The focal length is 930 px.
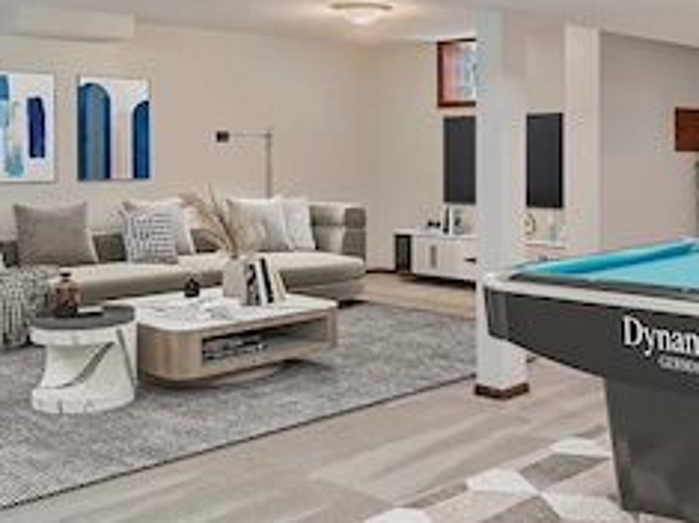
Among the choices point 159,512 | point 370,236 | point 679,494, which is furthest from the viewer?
point 370,236

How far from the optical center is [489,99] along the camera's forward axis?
514 cm

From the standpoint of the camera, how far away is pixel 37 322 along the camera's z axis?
516 cm

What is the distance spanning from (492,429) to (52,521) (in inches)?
79.1

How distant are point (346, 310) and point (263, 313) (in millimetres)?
2241

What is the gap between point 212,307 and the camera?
589cm

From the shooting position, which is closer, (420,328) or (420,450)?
(420,450)

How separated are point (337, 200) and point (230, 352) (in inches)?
174

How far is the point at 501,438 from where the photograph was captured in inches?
178

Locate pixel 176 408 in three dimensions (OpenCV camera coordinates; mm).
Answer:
(-882, 750, 5213)

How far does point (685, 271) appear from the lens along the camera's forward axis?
11.3ft

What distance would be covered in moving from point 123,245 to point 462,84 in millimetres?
3761

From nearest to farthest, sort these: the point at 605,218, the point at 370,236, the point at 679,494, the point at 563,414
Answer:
the point at 679,494 < the point at 563,414 < the point at 605,218 < the point at 370,236

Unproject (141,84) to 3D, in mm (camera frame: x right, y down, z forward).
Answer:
(-1826, -1605, 8472)

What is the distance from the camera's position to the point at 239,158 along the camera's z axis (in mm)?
9215

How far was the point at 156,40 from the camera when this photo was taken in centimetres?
850

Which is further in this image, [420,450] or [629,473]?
[420,450]

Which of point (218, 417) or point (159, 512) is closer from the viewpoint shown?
point (159, 512)

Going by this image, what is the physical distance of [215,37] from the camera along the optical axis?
350 inches

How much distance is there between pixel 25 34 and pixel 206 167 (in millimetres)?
2102

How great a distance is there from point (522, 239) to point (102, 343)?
2.34 metres

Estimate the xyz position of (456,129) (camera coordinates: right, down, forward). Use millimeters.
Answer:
(1103, -1358, 9332)

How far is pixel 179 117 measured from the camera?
8768 mm
